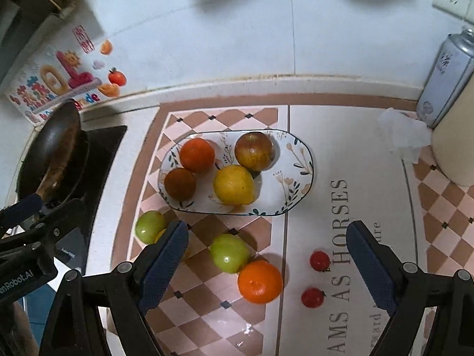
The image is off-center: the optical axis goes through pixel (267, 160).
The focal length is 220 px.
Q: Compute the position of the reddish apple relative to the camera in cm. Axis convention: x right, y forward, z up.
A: (-1.7, 32.3, 1.9)
